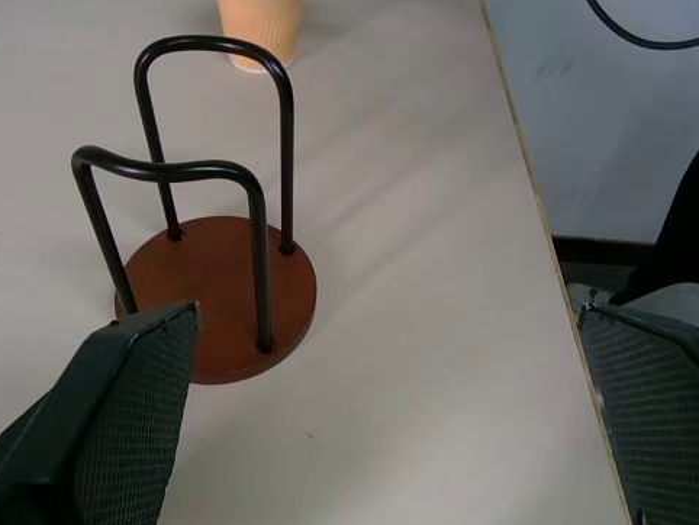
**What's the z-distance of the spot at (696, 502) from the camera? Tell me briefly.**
The distance from the camera to the spot at (696, 502) is 0.074 m.

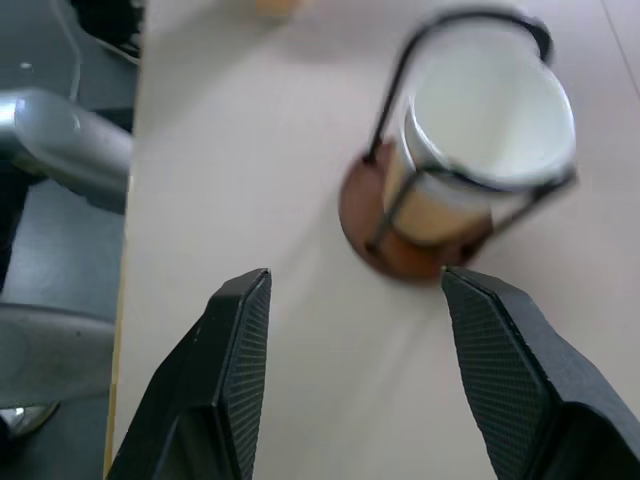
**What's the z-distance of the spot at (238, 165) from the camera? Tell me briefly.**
The distance from the camera to the spot at (238, 165) is 0.281 m.

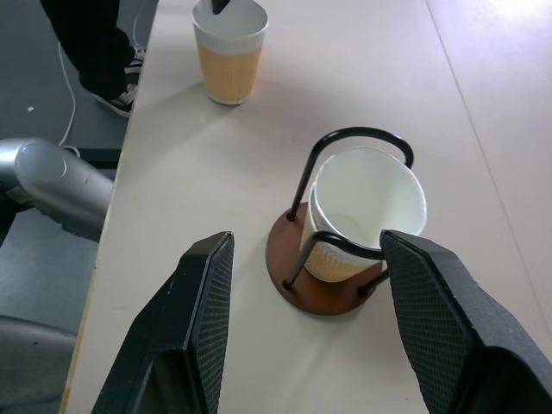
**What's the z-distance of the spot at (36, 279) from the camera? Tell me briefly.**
The distance from the camera to the spot at (36, 279) is 0.992 m.

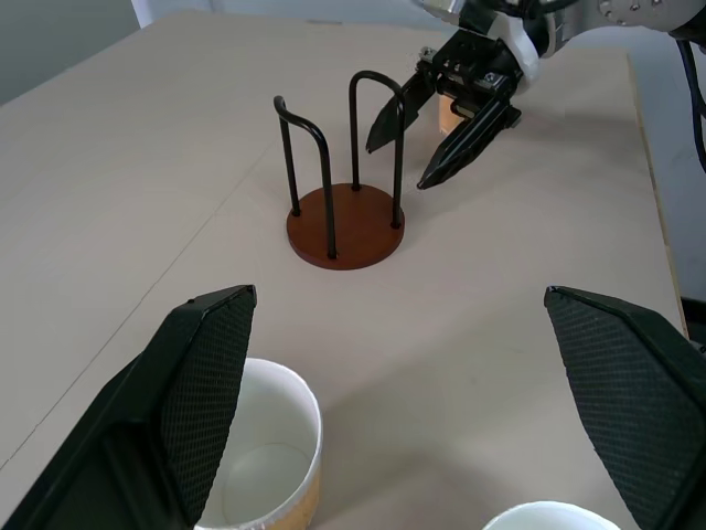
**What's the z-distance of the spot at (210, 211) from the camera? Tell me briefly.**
The distance from the camera to the spot at (210, 211) is 0.416 m.

